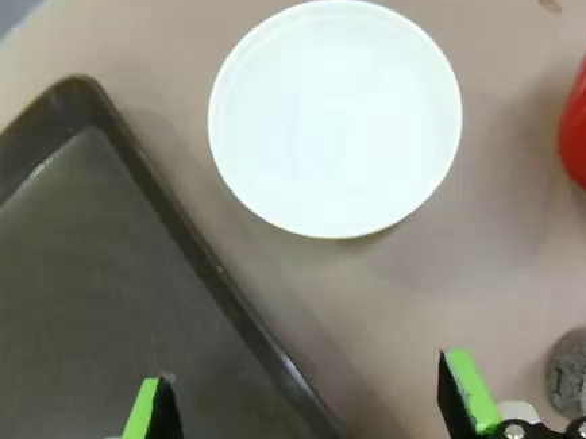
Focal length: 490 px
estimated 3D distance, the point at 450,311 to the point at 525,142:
10.2 cm
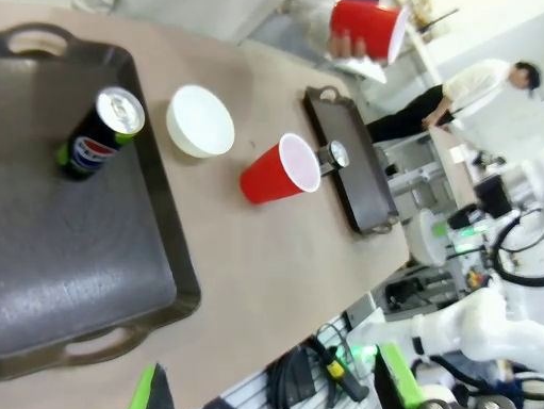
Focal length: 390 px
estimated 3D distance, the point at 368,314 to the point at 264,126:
61.2 cm
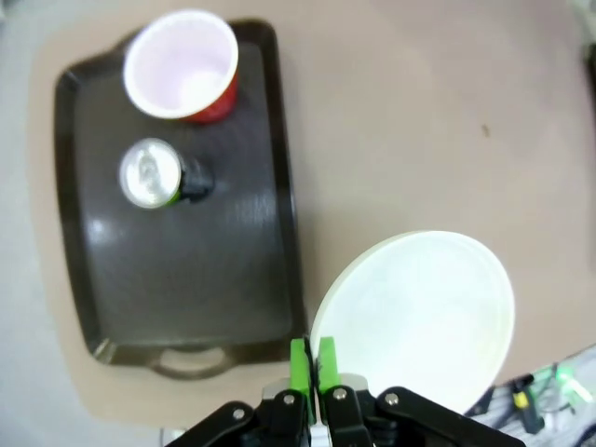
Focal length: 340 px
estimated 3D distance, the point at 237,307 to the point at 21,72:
42.6 cm
